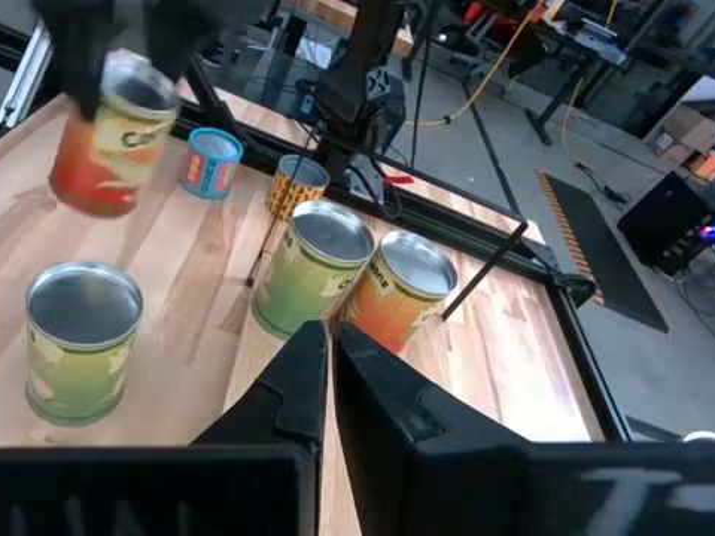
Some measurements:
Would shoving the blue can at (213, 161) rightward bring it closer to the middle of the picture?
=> yes
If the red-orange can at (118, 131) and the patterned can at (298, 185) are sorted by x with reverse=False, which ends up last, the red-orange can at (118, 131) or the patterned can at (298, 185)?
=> the patterned can
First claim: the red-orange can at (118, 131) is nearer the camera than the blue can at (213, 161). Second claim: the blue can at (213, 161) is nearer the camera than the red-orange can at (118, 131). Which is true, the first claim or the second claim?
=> the first claim
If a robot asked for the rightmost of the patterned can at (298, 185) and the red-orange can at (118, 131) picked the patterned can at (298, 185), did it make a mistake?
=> no
